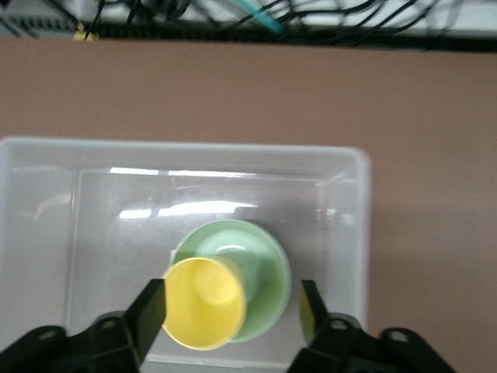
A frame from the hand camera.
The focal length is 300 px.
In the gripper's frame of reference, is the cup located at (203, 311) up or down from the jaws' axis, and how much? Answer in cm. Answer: The TCP, moving up or down in the gripper's frame to center on the cup located at (203, 311), needs to go 7.8 cm down.
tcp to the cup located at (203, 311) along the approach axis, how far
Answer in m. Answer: 0.142 m along the approach axis.
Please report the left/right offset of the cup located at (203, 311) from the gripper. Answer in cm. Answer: Probably 3.9 cm left.
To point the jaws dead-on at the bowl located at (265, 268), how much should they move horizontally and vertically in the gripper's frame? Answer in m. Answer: Move the gripper 0.027 m right and 0.042 m down.
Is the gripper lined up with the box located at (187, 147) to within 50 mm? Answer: No
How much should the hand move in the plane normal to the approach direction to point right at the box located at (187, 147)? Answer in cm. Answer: The sideways and vertical offset from the gripper's axis to the box located at (187, 147) is 4.5 cm left and 9.0 cm up.
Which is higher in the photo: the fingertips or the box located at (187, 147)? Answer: The box located at (187, 147) is higher in the photo.
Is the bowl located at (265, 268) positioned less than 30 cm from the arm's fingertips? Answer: Yes
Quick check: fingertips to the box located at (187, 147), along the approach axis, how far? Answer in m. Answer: About 0.106 m along the axis.
